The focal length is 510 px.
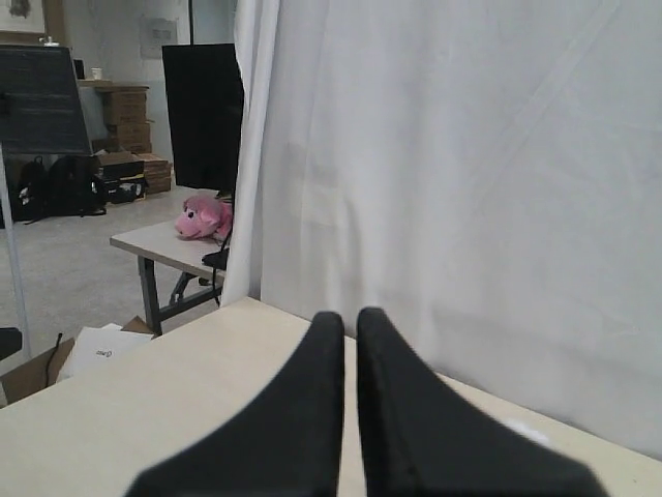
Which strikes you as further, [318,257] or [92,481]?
[318,257]

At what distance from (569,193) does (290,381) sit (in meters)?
0.713

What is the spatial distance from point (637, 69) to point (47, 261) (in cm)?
320.2

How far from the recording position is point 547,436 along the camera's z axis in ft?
2.450

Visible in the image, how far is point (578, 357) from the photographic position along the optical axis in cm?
75.5

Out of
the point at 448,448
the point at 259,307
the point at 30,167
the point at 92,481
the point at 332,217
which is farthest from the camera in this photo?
the point at 30,167

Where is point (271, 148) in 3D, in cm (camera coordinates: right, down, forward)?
(-11.2, -15.1, 97.7)

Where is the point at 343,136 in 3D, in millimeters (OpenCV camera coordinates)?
(24, -158, 882)

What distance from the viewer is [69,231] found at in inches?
139.47

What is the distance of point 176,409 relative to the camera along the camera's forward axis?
767 mm

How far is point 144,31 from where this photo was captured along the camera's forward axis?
176.13 inches

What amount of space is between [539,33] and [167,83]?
3.064ft

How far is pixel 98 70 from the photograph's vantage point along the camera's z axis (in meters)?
4.347

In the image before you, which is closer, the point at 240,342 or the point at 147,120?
the point at 240,342

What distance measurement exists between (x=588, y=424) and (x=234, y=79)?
3.244ft

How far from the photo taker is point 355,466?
0.674 metres

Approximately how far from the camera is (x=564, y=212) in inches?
28.27

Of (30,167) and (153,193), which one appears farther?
(153,193)

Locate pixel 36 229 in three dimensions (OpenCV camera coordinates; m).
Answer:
(-2.029, 0.012, 3.562)

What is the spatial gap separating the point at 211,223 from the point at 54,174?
3090 millimetres

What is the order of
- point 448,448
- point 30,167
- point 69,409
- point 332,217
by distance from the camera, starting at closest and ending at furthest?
point 448,448 → point 69,409 → point 332,217 → point 30,167

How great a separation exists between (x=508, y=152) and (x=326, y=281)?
0.416 m

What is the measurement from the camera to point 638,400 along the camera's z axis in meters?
0.720
